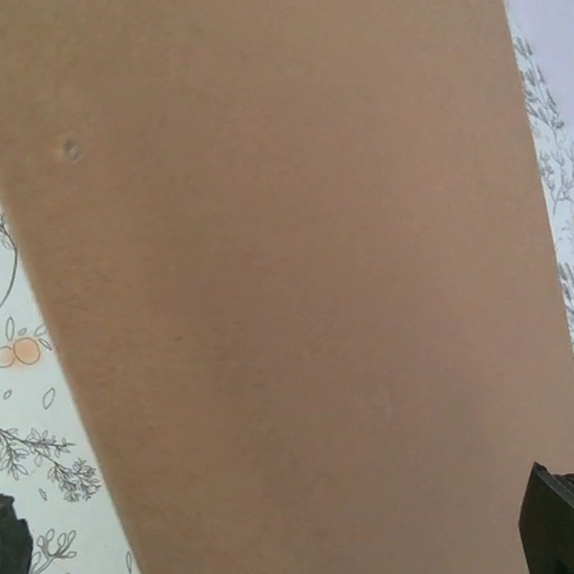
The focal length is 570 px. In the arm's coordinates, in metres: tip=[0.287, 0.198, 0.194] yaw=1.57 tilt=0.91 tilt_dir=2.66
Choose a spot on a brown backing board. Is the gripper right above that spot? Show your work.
Brown backing board: at (291, 294)
Spot straight below the gripper: (223, 523)
Offset right in the picture ≈ 0.011 m
Offset up in the picture ≈ 0.048 m
Picture right, in the arm's axes = (cos(yaw), sin(yaw)) = (cos(1.57), sin(1.57)) = (0.001, 1.000)
Picture up, in the arm's axes = (-sin(yaw), cos(yaw)) = (-1.000, 0.001)
Move = offset right × picture right + offset up × picture up = 0.011 × (0.001, 1.000) + 0.048 × (-1.000, 0.001) = (-0.048, 0.011) m
Target = tip + move = (0.287, 0.198) + (-0.048, 0.011) = (0.239, 0.209) m
Length of the move = √((-0.048)² + 0.011²) = 0.049 m
Lined up (within 0.02 m)? 0.049 ≥ 0.02, so no
